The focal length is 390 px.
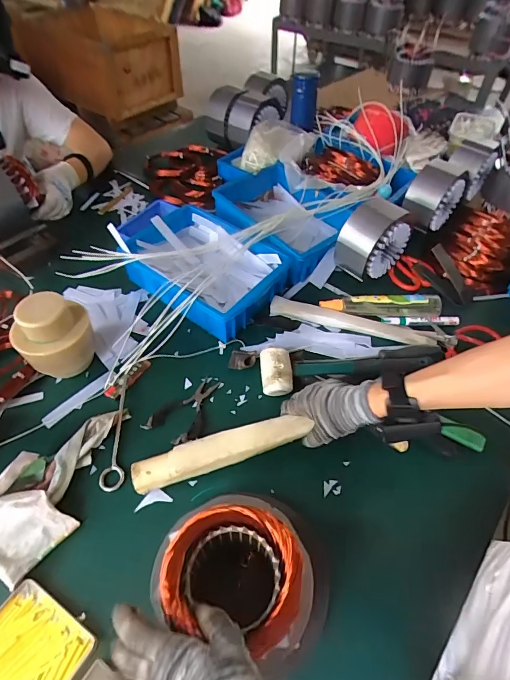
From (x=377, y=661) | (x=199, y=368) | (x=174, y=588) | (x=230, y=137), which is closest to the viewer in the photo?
(x=174, y=588)

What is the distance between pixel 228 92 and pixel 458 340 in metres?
0.816

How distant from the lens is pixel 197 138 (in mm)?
1114

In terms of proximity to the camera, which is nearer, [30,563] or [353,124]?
[30,563]

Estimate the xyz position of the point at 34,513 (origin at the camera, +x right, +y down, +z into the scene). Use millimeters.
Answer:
(-279, 221, 500)

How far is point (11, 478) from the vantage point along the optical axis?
0.489 m

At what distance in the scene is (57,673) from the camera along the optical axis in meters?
0.410

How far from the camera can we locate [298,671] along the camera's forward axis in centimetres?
44.5

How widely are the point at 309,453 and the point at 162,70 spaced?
7.608 ft

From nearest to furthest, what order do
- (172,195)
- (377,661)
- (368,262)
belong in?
(377,661), (368,262), (172,195)

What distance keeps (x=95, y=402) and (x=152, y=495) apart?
7.09 inches

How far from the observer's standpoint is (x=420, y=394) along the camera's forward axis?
1.459ft

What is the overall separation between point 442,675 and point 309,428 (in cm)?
30.0

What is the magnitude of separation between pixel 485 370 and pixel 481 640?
0.268 m

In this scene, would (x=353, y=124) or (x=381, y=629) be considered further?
(x=353, y=124)

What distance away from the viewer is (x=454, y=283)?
2.706ft

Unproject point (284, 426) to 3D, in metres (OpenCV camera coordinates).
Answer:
(0.040, 0.117, 0.535)

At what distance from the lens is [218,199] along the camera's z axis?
81.1 centimetres

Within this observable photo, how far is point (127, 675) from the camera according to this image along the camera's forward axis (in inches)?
12.58

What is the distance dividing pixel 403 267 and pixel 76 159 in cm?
75.5

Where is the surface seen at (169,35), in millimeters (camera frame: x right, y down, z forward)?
(-444, -1578, 2047)

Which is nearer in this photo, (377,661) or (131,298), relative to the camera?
(377,661)

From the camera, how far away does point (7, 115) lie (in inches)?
36.52
